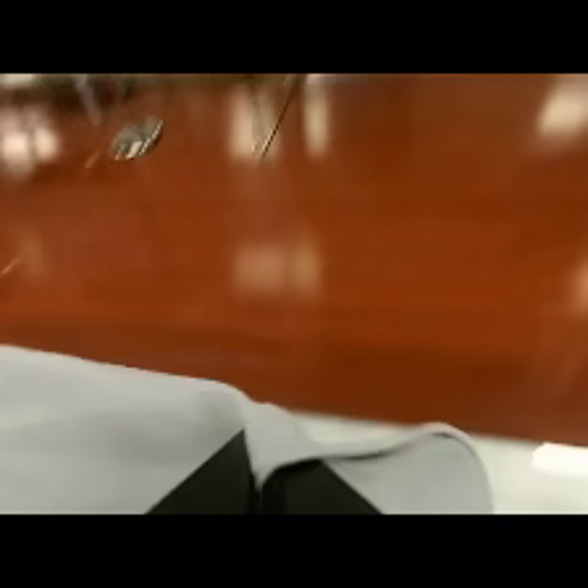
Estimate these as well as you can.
* **depth at the spot at pixel column 219, row 479:** 149 millimetres.
